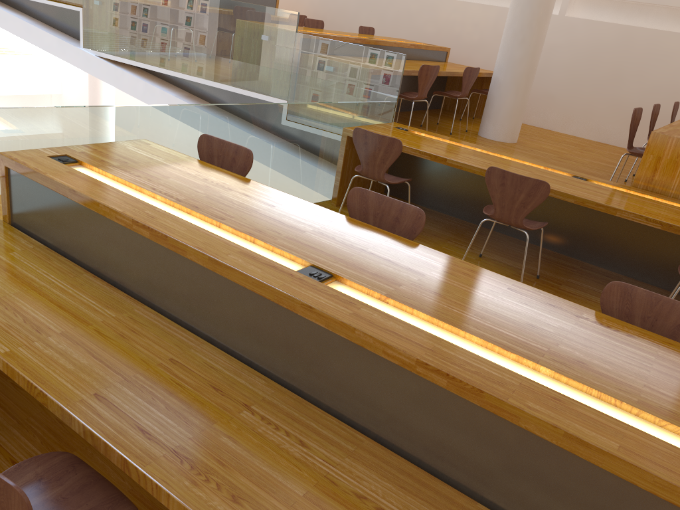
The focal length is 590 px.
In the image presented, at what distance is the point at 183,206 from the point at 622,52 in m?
6.64

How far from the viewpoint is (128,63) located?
249 inches

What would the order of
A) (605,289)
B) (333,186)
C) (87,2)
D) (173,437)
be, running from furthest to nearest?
(87,2) > (333,186) > (605,289) > (173,437)

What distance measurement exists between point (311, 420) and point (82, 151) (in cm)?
180

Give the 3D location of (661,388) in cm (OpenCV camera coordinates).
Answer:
(86, 36, 158)

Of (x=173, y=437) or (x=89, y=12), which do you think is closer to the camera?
(x=173, y=437)

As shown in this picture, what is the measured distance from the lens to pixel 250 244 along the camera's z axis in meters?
2.10

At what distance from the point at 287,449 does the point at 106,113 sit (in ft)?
6.93

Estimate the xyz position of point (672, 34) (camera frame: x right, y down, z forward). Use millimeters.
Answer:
(3812, -2525, 6754)

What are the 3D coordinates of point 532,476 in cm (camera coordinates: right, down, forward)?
(47, 54, 143)

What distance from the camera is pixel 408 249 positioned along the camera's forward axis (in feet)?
7.36

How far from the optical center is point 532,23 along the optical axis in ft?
19.1

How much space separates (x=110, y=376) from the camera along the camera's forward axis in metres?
1.75

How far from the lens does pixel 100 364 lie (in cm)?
180

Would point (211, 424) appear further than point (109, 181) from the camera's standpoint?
No

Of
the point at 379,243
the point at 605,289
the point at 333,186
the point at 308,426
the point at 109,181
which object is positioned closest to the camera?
the point at 308,426

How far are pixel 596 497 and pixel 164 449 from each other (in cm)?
106

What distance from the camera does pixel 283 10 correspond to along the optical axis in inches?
205

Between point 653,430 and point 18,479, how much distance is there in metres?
1.68

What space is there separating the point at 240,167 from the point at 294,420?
5.25 feet

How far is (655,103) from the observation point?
7.00 meters

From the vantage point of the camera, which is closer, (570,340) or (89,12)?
(570,340)

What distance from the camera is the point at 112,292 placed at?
2215 millimetres
